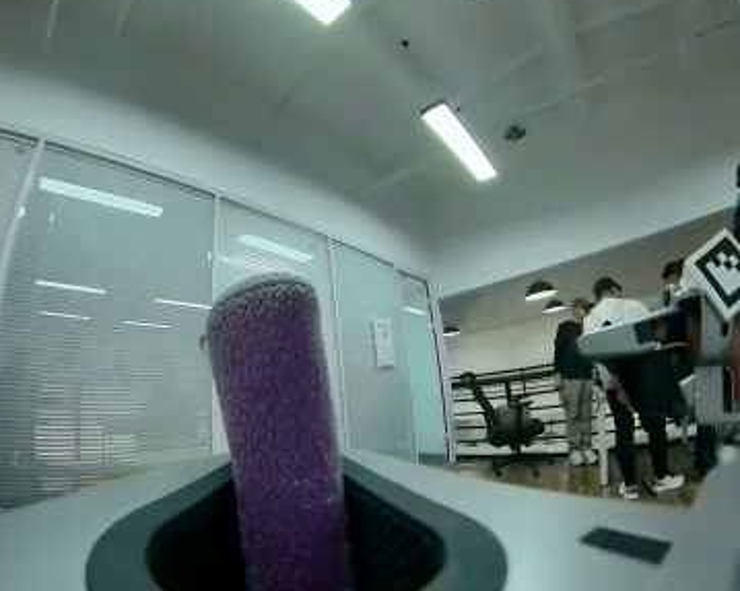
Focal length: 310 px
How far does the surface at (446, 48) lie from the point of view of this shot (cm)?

240.9 cm.

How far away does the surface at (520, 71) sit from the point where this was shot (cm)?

262.9 cm.

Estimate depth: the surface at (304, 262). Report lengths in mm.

2367 mm.

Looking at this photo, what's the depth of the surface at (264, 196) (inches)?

86.0 in.

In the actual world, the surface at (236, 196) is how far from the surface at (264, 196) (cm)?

29.2 cm.

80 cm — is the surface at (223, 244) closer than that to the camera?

No.

